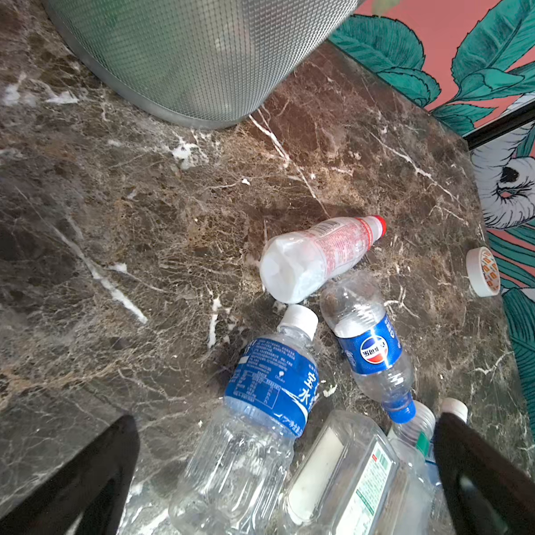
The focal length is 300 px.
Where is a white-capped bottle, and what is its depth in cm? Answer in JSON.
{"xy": [231, 480], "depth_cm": 18.7}
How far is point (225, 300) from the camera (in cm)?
26.6
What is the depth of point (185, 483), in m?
0.201
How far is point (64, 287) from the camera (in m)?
0.199
